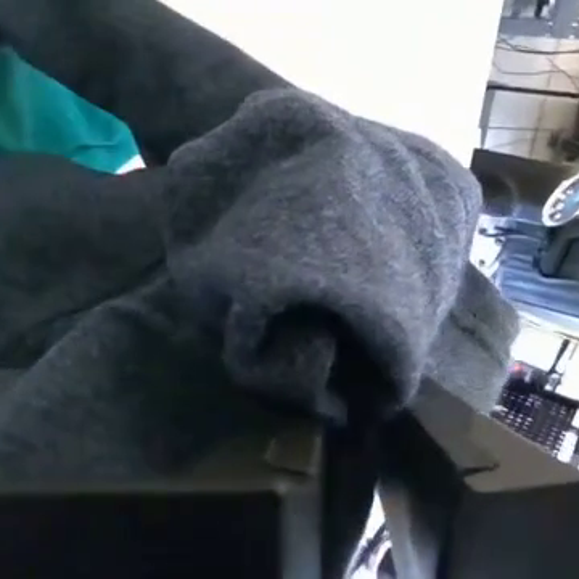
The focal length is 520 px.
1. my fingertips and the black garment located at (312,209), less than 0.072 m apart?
yes
